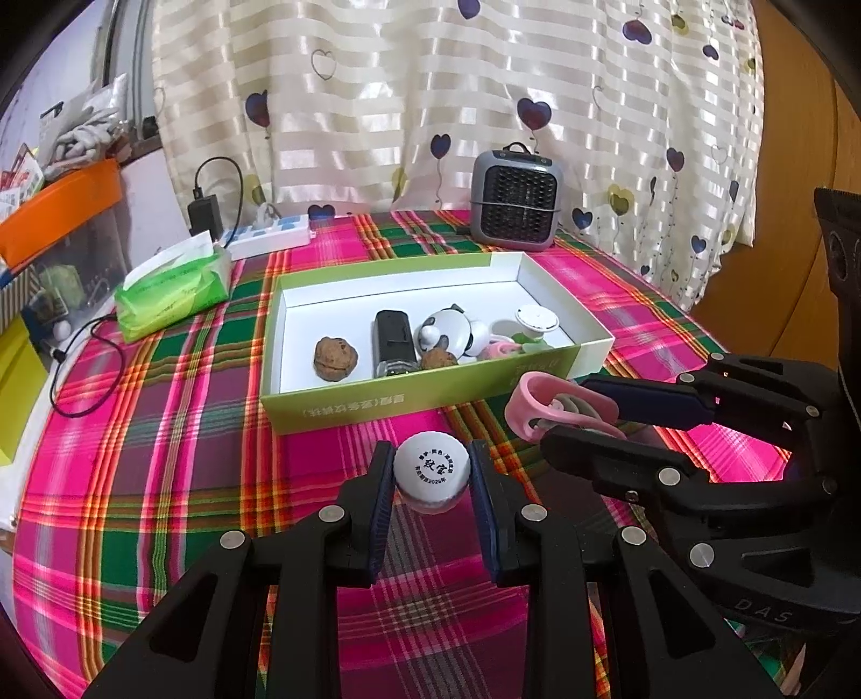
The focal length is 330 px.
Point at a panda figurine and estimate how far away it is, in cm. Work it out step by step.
Position in the image: (450, 331)
Endpoints: (421, 326), (489, 336)
Apparent span = sqrt((489 - 421)^2 + (336 - 326)^2) = 69 px
Actual span ≈ 5.1 cm
Depth = focal length * actual span / apparent span = 330 * 5.1 / 69 = 24.4 cm
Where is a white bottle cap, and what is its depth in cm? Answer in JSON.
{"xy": [431, 464], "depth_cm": 10.8}
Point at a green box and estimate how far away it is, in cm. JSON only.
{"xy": [410, 282], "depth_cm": 30.4}
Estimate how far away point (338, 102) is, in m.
0.357
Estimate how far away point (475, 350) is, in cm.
23.8
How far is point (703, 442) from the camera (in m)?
0.188
